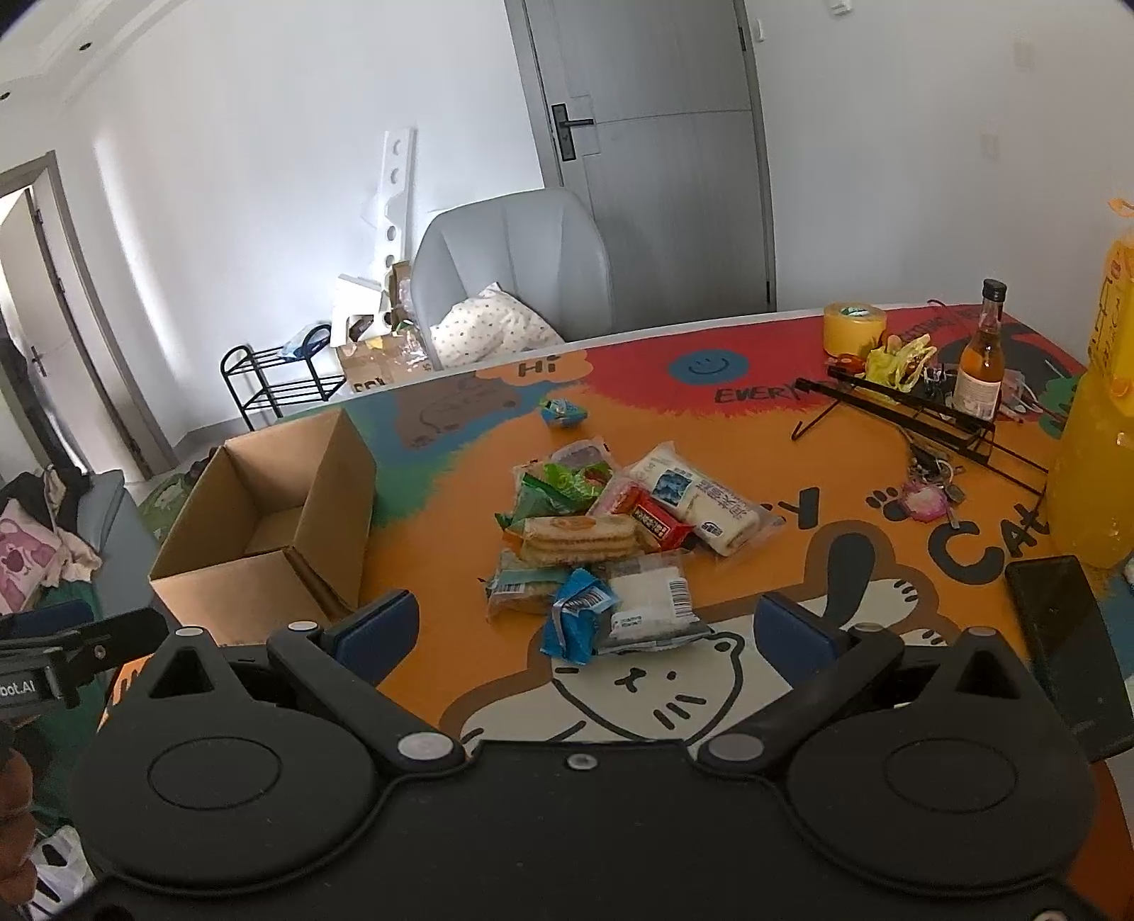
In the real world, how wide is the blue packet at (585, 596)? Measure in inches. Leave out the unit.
1.2
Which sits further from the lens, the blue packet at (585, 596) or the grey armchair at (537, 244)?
grey armchair
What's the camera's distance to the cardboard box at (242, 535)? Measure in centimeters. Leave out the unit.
46.5
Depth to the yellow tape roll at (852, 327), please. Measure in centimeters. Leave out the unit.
54.2
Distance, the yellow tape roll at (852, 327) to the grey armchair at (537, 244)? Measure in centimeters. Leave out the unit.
83.7
